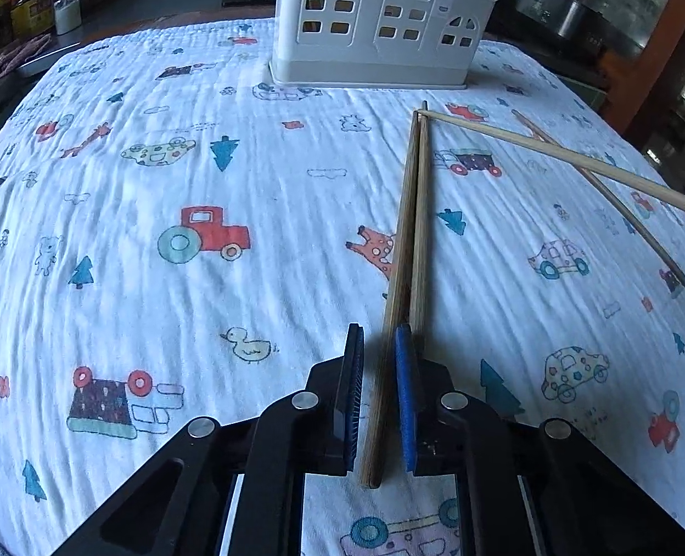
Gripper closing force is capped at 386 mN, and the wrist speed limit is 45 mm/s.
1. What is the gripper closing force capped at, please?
The gripper closing force is capped at 386 mN.
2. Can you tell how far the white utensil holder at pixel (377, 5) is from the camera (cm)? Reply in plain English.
Looks like 19.5 centimeters.
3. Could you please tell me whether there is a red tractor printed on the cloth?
Yes, a red tractor is printed on the cloth.
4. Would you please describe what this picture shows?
A black gripper reaches toward thin wooden sticks lying on a white cloth printed with vehicles, animals and trees, with a white plastic basket behind them.
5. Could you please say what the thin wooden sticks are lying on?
On a white patterned cloth
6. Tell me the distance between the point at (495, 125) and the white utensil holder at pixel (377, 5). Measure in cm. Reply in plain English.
About 14.6 centimeters apart.
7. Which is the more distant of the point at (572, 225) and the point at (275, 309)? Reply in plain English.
The point at (572, 225) is the more distant one.
